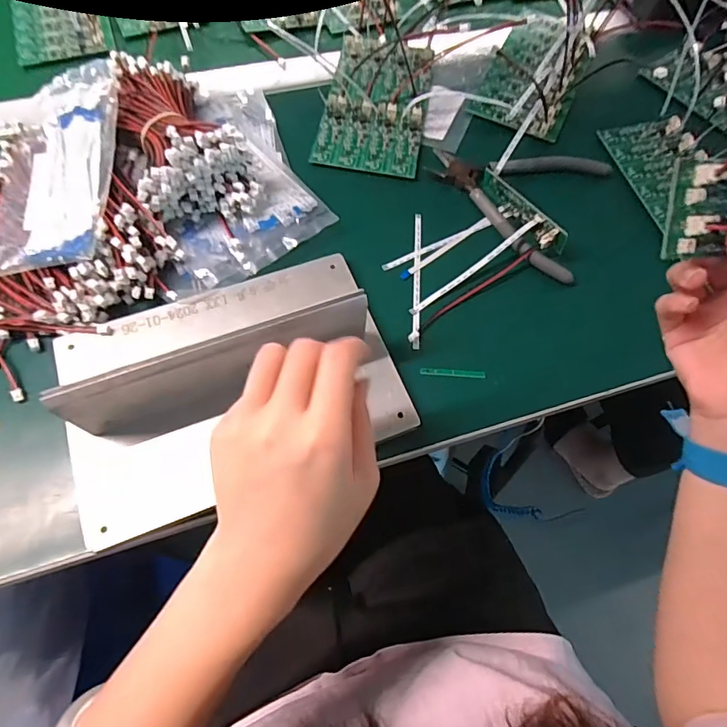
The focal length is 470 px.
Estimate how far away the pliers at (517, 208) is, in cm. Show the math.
Edges: (428, 171), (611, 171)
Physical size parallel to the image plane ≈ 15.0 cm
Size in pixels = 611 - 428 = 183 px
Distance from the camera = focal length * physical size / size in pixels = 470 * 15.0 / 183 = 38.5 cm
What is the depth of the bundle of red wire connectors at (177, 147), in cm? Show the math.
Edges: (166, 62), (166, 222)
Physical size parallel to the image plane ≈ 11.9 cm
Size in pixels = 222 - 62 = 160 px
Distance from the camera = focal length * physical size / size in pixels = 470 * 11.9 / 160 = 35.0 cm
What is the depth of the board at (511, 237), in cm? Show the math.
Edges: (382, 270), (536, 207)
Physical size parallel to the image plane ≈ 12.3 cm
Size in pixels = sqrt((536 - 382)^2 + (270 - 207)^2) = 166 px
Distance from the camera = focal length * physical size / size in pixels = 470 * 12.3 / 166 = 34.8 cm
